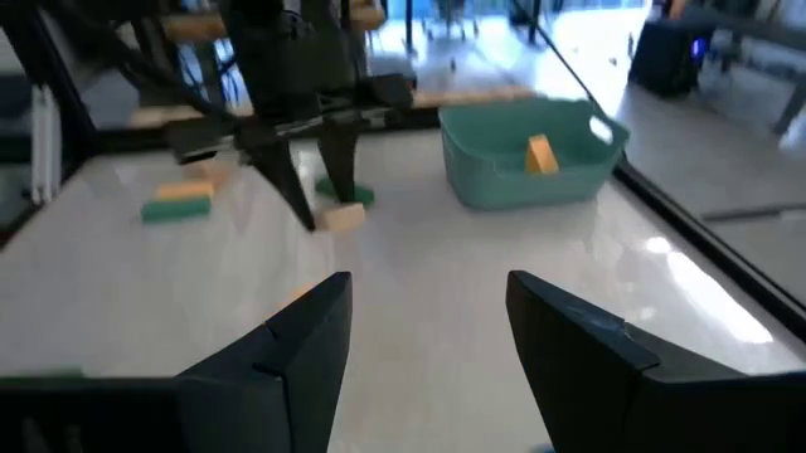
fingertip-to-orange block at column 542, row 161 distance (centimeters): 44
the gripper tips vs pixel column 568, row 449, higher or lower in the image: higher
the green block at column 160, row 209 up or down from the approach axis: down
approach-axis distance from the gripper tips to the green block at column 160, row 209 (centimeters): 34
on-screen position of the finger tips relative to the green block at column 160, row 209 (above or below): below
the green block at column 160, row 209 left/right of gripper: left
